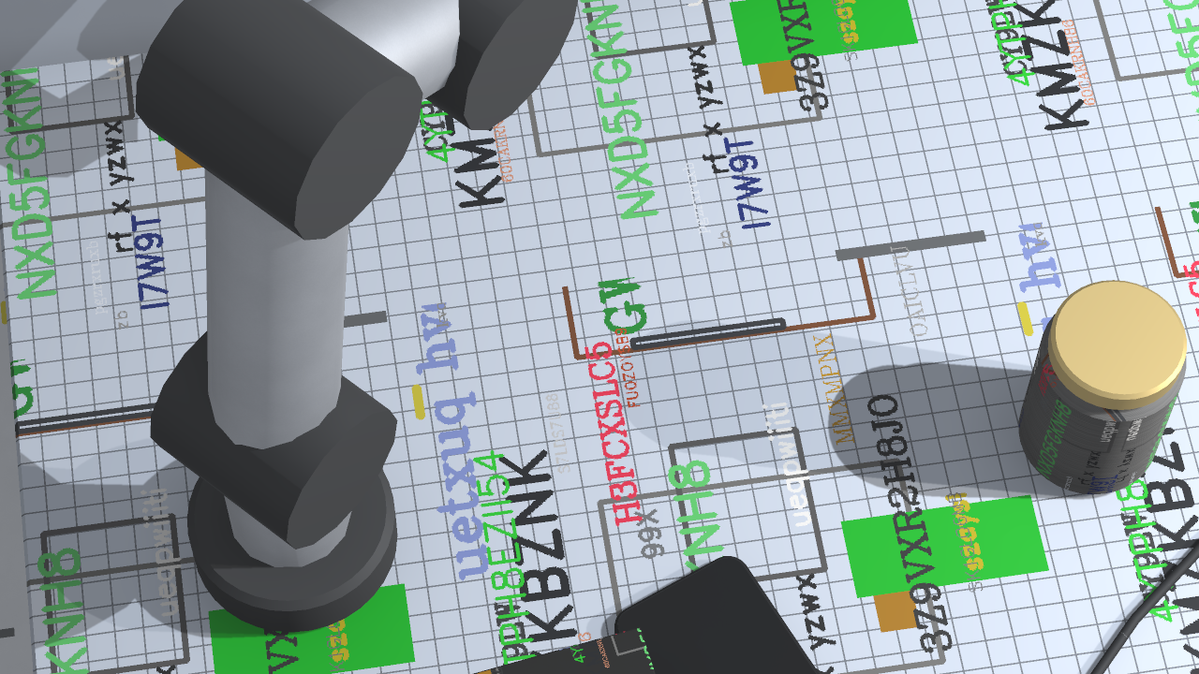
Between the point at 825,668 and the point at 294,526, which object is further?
the point at 825,668

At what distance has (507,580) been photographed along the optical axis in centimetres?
156.2

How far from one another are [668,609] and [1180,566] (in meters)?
0.265

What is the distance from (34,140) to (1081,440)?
0.599 meters

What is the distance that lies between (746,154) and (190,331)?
12.62 inches

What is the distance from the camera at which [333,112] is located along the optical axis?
3.956ft

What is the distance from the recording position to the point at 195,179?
1.674m

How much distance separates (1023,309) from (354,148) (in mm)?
527

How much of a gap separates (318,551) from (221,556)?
5.0 cm

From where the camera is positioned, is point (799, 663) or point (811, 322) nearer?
point (799, 663)

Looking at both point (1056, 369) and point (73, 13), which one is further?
point (73, 13)

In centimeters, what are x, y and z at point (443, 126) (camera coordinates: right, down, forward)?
(-8.7, -11.7, 169.2)

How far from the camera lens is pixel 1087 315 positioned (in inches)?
59.51

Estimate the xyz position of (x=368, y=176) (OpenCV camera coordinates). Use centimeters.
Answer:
(-9.6, -6.7, 126.0)

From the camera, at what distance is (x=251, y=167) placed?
4.006 ft

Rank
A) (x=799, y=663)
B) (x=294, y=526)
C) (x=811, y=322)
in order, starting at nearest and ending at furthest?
1. (x=294, y=526)
2. (x=799, y=663)
3. (x=811, y=322)

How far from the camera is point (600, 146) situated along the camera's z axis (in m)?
1.686

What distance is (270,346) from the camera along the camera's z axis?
4.418ft

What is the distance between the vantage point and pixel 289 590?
1521 mm

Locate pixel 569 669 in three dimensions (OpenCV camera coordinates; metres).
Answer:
(-0.014, 0.160, 1.460)

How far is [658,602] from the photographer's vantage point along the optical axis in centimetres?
154.8

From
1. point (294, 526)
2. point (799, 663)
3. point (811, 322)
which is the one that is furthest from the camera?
point (811, 322)

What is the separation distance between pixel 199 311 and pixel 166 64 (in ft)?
1.379
